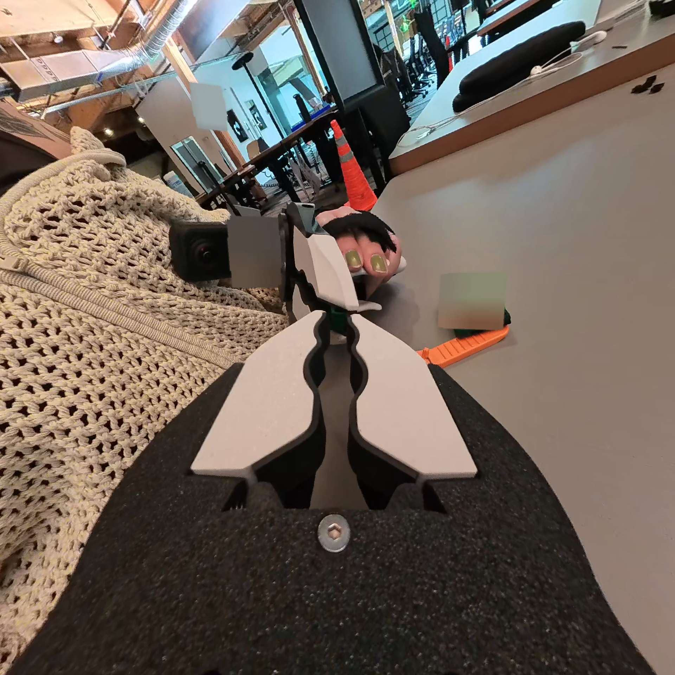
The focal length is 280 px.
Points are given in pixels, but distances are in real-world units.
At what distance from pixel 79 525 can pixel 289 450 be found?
0.178m

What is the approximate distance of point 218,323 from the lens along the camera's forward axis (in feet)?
0.743

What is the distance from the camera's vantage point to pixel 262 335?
0.266 m

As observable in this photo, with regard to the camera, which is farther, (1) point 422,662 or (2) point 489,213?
(2) point 489,213

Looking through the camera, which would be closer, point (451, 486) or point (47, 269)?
point (451, 486)

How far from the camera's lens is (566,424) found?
0.134 m

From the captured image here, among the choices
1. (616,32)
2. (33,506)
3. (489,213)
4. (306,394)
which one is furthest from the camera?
(616,32)

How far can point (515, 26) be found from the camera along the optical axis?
1.911 metres

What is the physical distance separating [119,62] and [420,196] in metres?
6.136

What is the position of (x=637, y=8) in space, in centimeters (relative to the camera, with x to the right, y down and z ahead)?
(48.0, -52.6, 45.3)

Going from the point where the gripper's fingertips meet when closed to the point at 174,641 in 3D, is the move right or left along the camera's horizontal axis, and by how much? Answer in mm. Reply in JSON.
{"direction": "left", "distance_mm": 22}

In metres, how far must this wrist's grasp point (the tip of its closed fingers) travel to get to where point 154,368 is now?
0.131

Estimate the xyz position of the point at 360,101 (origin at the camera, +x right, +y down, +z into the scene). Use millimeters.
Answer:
(52, -529, 634)

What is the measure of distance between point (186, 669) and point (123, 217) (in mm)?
253

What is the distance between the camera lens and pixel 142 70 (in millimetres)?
4903

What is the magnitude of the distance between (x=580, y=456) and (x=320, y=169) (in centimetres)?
481.1

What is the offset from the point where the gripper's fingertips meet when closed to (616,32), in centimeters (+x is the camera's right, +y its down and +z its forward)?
(43.5, -46.6, 29.8)

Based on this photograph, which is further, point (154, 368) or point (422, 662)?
point (154, 368)

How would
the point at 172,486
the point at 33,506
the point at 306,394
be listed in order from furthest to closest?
the point at 33,506
the point at 306,394
the point at 172,486

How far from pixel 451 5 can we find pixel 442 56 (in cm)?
155.9

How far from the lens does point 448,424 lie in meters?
0.074

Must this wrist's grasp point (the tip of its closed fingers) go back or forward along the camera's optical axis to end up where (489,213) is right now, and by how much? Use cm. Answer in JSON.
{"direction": "forward", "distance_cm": 15.4}

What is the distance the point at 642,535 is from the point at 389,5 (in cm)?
708.9

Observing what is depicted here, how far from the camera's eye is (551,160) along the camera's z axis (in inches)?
12.42

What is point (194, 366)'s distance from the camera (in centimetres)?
20.6

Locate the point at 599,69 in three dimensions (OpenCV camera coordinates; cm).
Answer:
(34.1, -34.7, 36.8)

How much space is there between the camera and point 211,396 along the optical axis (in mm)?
82
